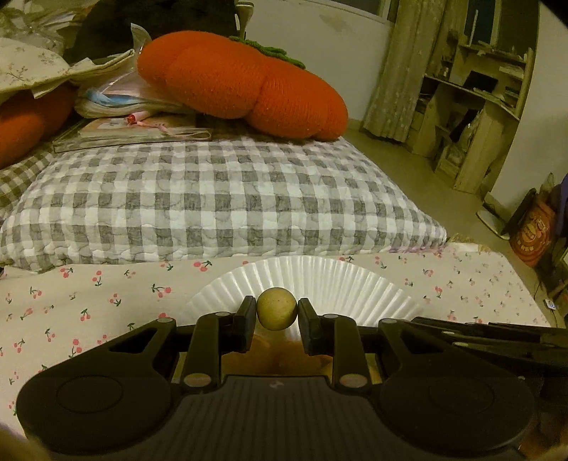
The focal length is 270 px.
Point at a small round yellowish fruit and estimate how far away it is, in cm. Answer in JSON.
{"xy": [276, 309], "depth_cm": 13.8}
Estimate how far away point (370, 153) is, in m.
1.688
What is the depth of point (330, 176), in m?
0.300
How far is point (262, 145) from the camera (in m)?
0.331
